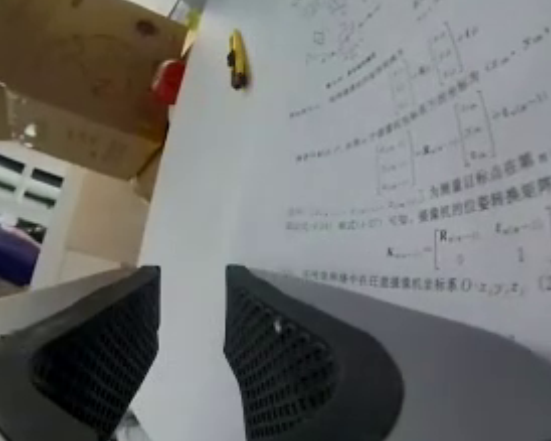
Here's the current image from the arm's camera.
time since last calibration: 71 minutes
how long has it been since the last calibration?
71 minutes
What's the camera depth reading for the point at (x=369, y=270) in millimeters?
113
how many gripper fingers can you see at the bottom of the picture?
two
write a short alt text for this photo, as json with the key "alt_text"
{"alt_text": "a robot gripper over a white surface printed with chinese text and matrix equations, with a small tool near the far end and a cardboard box off to the left"}
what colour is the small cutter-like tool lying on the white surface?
yellow and black
